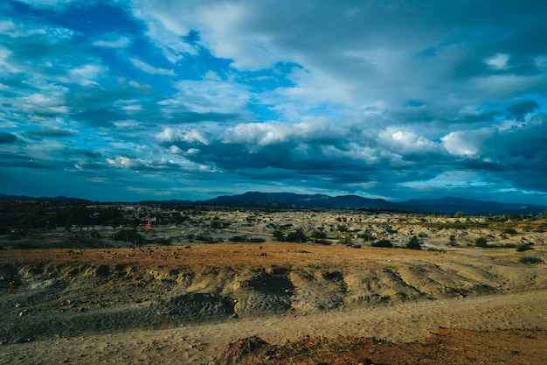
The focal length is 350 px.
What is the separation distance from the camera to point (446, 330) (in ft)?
42.3

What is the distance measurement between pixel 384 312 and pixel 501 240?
44.5m

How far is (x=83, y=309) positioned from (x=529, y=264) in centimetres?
3217

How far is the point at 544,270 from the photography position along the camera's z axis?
24.2 meters

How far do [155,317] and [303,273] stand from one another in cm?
851

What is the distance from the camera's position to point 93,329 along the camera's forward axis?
39.4 ft

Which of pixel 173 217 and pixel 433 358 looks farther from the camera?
pixel 173 217

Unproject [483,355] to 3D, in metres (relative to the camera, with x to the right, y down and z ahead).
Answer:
(6.07, 5.00, 10.10)

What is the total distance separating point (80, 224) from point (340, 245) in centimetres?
3898

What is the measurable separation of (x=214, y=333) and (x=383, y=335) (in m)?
5.91

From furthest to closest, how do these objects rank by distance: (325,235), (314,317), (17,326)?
(325,235)
(314,317)
(17,326)

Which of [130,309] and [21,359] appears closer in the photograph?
[21,359]

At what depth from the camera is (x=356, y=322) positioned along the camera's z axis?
13695 mm

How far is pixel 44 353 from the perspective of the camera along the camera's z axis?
989 cm

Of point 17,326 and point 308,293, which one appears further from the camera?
point 308,293

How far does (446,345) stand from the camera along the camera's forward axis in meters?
11.2

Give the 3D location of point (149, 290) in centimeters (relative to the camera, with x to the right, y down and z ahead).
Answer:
(-557, 485, 1577)

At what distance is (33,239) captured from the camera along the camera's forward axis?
3069 centimetres

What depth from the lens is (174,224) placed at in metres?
55.4

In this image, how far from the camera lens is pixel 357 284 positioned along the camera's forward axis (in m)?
18.5

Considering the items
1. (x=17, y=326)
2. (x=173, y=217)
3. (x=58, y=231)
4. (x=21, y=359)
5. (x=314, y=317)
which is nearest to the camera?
(x=21, y=359)

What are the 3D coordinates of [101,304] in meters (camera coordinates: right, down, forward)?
(-6.79, 4.80, 13.84)

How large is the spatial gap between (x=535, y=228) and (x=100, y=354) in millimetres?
69559
